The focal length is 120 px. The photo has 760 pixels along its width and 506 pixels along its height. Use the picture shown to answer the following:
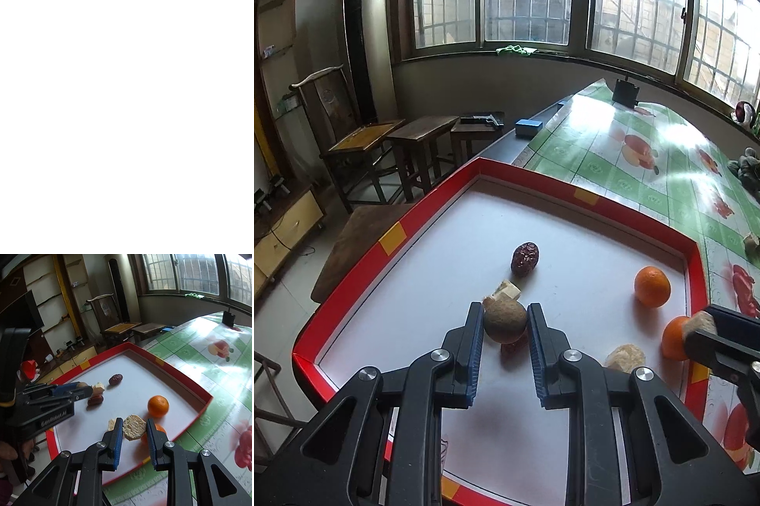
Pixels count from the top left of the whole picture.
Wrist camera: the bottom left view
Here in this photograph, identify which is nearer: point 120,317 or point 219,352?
point 219,352

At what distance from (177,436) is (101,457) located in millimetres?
101

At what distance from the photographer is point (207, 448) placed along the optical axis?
12.3cm

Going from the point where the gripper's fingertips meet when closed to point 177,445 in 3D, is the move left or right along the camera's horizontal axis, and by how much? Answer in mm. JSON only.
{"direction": "right", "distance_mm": 28}

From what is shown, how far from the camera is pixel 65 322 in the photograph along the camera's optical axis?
157.8 centimetres

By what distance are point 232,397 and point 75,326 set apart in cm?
200.2

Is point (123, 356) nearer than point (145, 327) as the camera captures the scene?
Yes

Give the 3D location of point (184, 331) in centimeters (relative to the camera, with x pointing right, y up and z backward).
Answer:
(18.7, 16.3, -33.6)

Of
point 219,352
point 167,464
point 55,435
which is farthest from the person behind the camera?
point 219,352

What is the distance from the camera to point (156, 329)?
1261 millimetres

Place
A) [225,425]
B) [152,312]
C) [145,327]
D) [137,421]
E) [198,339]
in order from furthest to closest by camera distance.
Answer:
[152,312] → [145,327] → [198,339] → [225,425] → [137,421]

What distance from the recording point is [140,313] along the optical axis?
6.055 feet

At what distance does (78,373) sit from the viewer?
0.297m

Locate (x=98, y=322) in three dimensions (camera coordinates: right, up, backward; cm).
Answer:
(-38.3, 81.1, -150.2)

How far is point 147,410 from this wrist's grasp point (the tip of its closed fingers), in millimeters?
72

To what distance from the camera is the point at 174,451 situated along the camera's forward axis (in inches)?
2.51

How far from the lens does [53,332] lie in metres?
1.544

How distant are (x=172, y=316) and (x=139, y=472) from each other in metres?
1.737

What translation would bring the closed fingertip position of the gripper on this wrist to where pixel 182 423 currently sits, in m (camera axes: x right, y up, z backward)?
(0.079, -0.017, -0.038)

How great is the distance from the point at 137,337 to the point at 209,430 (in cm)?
146.2

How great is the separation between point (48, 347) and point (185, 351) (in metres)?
1.968

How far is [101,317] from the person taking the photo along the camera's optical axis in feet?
4.884

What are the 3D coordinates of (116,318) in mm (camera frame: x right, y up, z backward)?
(-152, 940, -1655)

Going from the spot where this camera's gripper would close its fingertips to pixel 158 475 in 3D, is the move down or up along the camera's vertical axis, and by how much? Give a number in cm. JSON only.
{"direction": "down", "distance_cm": 7.7}

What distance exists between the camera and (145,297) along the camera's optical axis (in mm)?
1565

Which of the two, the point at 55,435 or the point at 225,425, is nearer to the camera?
the point at 225,425

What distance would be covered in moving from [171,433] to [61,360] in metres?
1.765
